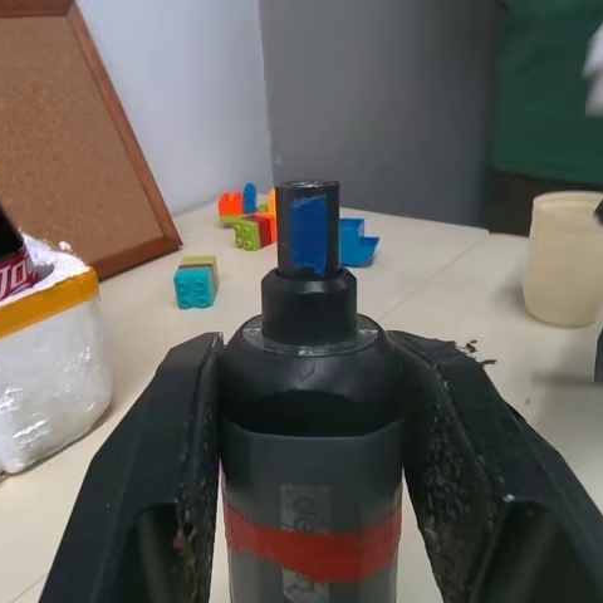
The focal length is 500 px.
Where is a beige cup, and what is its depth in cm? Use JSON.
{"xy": [574, 251], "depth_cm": 33.5}
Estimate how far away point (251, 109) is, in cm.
82.5
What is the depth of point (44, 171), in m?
0.500
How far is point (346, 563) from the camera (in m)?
0.083
